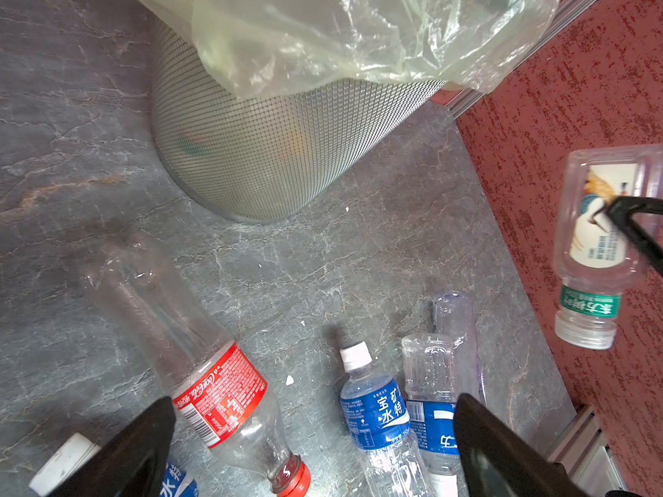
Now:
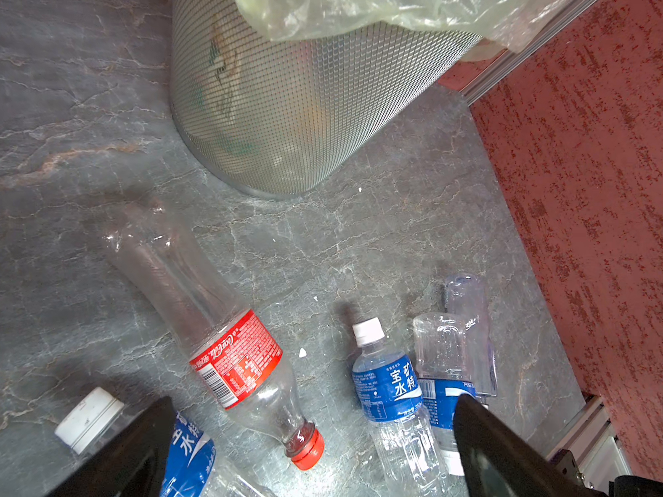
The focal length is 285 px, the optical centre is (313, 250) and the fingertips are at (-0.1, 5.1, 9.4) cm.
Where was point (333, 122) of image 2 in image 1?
[312, 156]
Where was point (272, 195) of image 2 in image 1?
[258, 220]
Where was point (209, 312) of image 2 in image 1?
[190, 350]
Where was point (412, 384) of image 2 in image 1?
[399, 410]
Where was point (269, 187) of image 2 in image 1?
[253, 214]
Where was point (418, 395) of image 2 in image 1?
[405, 422]
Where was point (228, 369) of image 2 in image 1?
[210, 409]
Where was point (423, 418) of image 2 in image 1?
[411, 444]
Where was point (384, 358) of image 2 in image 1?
[371, 383]
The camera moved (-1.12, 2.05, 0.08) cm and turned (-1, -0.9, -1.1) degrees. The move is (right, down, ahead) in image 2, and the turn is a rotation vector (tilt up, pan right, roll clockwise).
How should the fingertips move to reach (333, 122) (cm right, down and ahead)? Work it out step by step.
Same point in image 1: (312, 156)
Lens distortion: small, but non-square pixels can throw off triangulation
Estimated depth ≈ 23.2 cm
Right of the camera ≈ 1.6 cm
Down from the camera ≈ -9.7 cm
From the fingertips = (right, down, depth) - fingertips = (1.6, -9.7, 23.2) - (-0.1, 5.1, 9.4) = (1.7, -14.8, 13.8) cm
Is that point where the fingertips would close? no
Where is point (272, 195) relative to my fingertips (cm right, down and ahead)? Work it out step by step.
Same point in image 1: (258, 220)
Lens distortion: small, but non-square pixels can throw off triangulation
Estimated depth ≈ 33.5 cm
Right of the camera ≈ -4.8 cm
Down from the camera ≈ -6.0 cm
From the fingertips = (right, down, depth) - fingertips = (-4.8, -6.0, 33.5) - (-0.1, 5.1, 9.4) = (-4.7, -11.1, 24.1) cm
Is that point where the fingertips would close? no
